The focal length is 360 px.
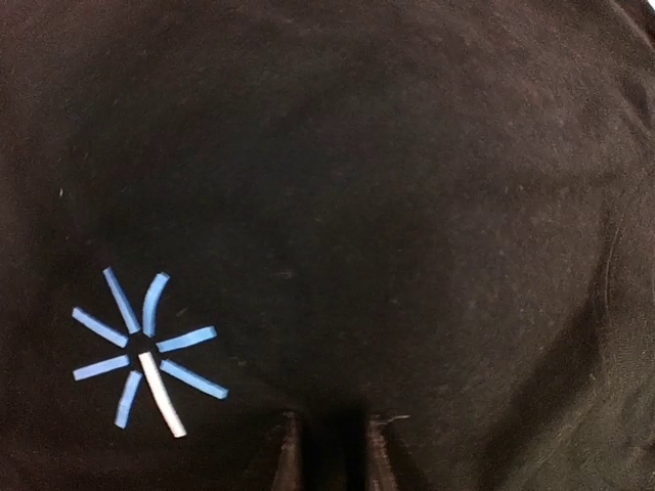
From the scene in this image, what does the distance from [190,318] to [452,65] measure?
0.123 meters

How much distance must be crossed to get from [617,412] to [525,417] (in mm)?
53

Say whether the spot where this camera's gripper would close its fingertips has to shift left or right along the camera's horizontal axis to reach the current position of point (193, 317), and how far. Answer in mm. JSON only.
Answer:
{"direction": "left", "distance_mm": 39}

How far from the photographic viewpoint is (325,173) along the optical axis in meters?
0.106

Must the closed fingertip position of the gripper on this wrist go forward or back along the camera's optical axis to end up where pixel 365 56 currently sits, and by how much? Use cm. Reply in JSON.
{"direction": "forward", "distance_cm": 1.9}

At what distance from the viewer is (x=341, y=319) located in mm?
100

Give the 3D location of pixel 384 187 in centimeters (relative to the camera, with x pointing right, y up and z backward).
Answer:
(1.7, 1.8, -10.7)

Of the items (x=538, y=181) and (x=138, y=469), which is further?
(x=538, y=181)

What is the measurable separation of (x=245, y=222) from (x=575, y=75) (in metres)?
0.154

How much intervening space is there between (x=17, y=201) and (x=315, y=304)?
11.2 centimetres

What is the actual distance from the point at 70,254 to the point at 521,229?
148 millimetres

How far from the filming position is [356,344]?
0.327ft

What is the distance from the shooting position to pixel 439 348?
102mm

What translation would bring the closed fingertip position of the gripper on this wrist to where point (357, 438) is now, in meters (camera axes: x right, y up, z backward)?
(0.007, -0.004, 0.001)

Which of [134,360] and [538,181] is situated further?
[538,181]

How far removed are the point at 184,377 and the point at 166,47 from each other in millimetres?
111

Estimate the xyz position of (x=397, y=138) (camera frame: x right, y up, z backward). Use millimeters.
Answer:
(22, 34, -110)

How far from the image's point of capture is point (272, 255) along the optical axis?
101mm

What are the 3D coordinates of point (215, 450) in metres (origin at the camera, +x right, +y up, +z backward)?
(-0.033, -0.059, -0.090)

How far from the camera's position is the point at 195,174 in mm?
102

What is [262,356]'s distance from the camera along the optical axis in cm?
9.5

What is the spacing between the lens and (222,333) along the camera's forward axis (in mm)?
96

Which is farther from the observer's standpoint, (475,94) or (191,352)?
(475,94)

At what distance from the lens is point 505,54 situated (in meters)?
0.120

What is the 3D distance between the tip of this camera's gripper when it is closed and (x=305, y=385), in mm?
14
